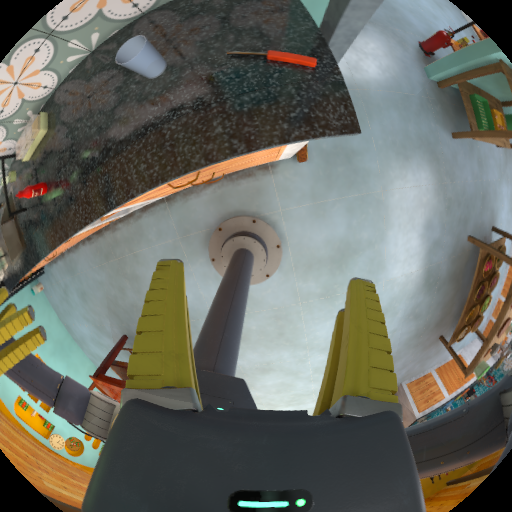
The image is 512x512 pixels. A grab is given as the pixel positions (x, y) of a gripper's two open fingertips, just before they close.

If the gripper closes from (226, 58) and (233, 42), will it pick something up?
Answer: No

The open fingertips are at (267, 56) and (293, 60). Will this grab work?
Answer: No

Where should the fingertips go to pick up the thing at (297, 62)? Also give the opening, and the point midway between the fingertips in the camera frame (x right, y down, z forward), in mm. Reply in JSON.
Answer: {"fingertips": [[271, 66], [283, 48]], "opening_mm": 73, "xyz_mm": [52, -484, 290]}

